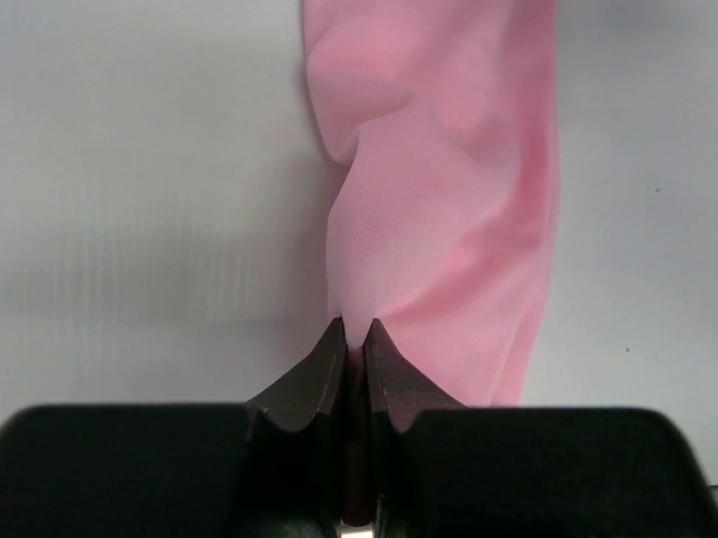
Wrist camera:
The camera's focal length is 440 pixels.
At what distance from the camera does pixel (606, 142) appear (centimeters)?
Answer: about 22.6 cm
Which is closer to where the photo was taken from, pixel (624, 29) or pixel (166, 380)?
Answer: pixel (166, 380)
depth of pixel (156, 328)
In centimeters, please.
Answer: about 17.5 cm
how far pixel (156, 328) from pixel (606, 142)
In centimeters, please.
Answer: about 23.3 cm
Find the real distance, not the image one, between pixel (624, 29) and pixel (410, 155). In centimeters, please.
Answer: about 14.8 cm
